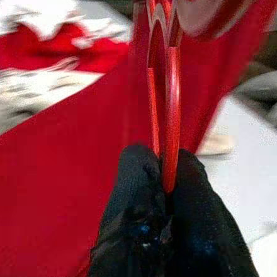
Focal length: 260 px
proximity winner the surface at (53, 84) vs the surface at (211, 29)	the surface at (211, 29)
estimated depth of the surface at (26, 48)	20.9 inches
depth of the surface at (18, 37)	21.4 inches
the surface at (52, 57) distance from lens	21.1 inches
